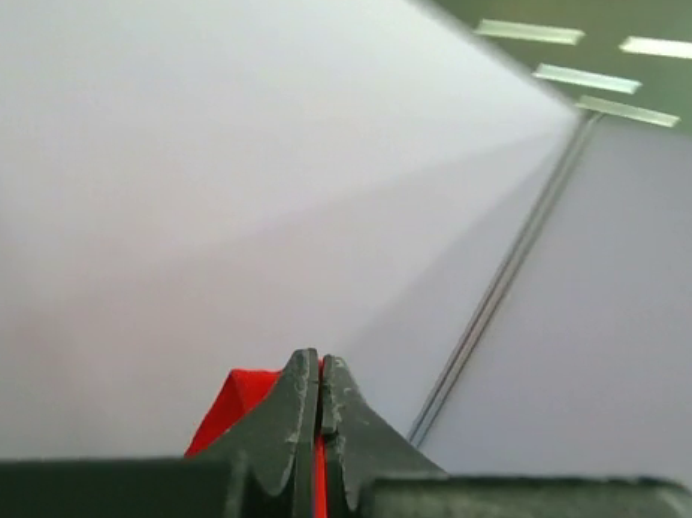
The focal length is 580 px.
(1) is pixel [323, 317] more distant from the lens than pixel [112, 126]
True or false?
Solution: True
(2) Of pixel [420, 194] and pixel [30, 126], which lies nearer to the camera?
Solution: pixel [30, 126]
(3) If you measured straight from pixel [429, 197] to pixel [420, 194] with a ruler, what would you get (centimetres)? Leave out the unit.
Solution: 2.1
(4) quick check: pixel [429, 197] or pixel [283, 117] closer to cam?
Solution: pixel [283, 117]
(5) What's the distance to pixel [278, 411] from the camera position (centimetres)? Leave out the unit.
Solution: 9.8
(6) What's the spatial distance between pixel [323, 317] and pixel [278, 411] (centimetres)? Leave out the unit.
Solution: 93.8
